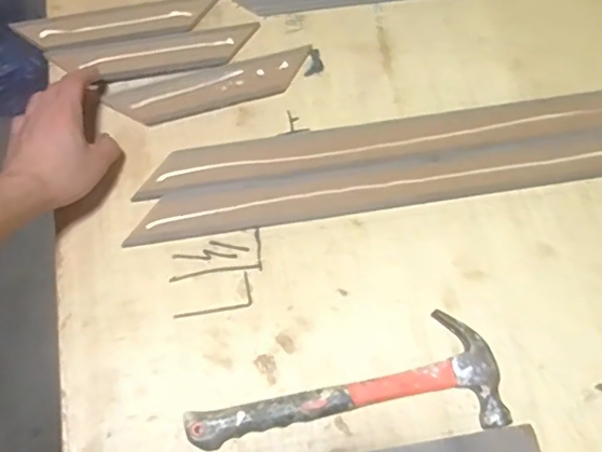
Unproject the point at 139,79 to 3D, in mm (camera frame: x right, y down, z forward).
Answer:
(-170, -154, 629)

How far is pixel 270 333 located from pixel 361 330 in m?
0.08

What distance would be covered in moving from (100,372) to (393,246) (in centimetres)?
29.0

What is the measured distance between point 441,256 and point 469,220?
0.153 ft

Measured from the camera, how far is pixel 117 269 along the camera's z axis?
0.56 meters

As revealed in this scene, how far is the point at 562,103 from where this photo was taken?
0.63 m

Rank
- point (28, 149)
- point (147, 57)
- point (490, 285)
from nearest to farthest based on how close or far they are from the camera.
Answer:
point (28, 149)
point (490, 285)
point (147, 57)

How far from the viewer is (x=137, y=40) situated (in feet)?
2.12

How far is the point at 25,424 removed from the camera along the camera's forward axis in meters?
1.30

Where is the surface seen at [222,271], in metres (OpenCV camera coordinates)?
(-0.074, 0.042, 0.568)

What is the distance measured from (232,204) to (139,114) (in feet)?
0.46

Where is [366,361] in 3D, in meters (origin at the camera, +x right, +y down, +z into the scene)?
(0.057, 0.119, 0.542)

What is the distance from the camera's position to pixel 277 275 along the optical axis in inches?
22.38

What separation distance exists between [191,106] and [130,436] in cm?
32.3

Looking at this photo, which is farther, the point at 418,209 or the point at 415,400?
the point at 418,209

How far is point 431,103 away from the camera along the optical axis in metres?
0.63

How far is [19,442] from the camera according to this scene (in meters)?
1.29

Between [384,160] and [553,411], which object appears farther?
[384,160]

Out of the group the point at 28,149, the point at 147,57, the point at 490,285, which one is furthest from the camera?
the point at 147,57

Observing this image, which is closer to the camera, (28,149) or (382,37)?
(28,149)

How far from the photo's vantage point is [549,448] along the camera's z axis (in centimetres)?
52.5

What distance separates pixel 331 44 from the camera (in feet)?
2.15

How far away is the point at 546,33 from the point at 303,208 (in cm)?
33.2
